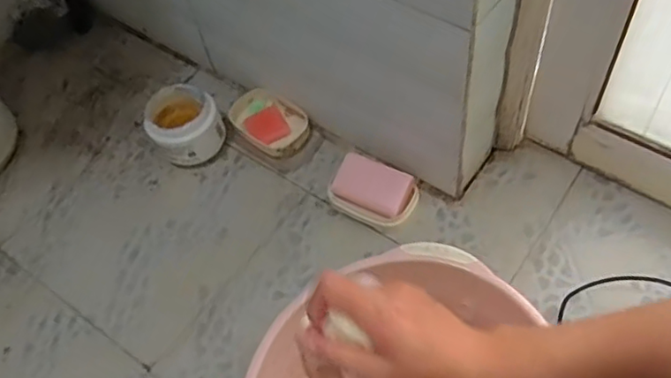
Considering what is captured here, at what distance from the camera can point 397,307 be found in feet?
1.221

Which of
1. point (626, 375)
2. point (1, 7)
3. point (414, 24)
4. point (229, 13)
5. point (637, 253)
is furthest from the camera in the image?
point (1, 7)

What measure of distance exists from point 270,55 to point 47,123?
0.411 metres

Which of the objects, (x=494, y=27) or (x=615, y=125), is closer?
(x=494, y=27)

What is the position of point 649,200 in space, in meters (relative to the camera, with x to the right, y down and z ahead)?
(0.436, 0.015, 0.795)

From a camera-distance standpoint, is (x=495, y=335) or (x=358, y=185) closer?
(x=495, y=335)

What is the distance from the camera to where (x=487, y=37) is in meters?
0.680

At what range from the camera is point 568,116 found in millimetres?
801

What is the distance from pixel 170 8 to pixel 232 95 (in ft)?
0.535

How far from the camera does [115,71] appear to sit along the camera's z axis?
1072mm

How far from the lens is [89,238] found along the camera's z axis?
2.887ft

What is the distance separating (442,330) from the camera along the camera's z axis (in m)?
0.365

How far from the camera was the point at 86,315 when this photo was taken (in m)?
0.805

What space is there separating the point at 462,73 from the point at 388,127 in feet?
0.562

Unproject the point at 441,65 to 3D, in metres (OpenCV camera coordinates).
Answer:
(0.116, -0.135, 0.648)

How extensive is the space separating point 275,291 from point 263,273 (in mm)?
33

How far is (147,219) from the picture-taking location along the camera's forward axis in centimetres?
88.9

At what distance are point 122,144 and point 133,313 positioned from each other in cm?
30.1

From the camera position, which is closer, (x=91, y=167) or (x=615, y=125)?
(x=615, y=125)

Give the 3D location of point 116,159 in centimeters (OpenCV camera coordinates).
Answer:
(-33.7, -4.6, 95.8)

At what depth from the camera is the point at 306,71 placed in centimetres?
85.9

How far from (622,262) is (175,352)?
22.62 inches

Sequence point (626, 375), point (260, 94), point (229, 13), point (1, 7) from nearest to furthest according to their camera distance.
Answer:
point (626, 375) < point (229, 13) < point (260, 94) < point (1, 7)
